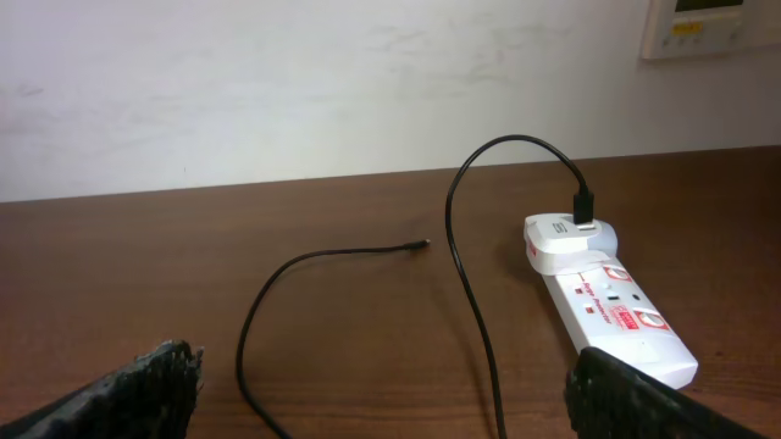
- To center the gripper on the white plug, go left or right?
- right
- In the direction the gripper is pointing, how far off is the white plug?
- 6.3 inches
